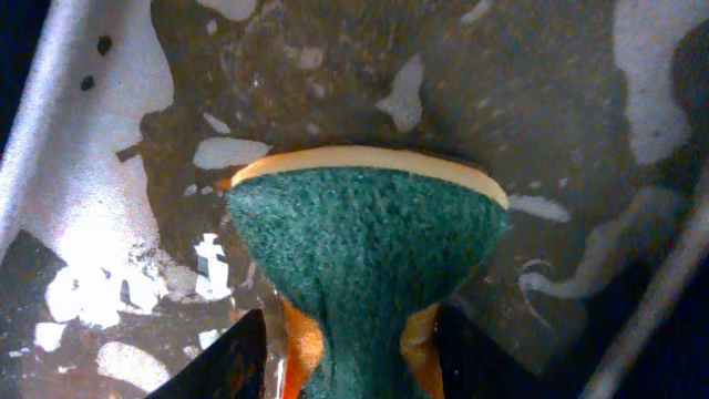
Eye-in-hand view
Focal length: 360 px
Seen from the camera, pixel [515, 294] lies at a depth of 3.5 inches.
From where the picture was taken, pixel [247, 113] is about 3.4 inches away.
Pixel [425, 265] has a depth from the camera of 3.1 inches.
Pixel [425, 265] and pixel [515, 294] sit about 1.1 inches from each other.
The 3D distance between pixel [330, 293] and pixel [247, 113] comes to 1.9 inches.
